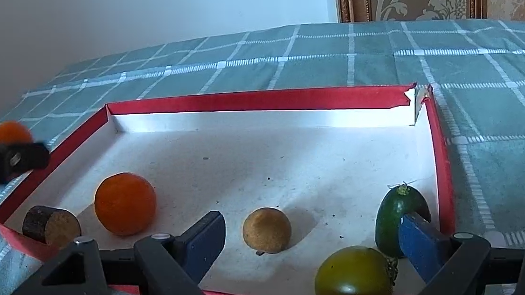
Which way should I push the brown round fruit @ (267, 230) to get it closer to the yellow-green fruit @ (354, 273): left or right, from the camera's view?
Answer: Right
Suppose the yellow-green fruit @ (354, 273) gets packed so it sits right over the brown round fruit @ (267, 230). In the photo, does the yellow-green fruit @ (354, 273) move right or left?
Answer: Left
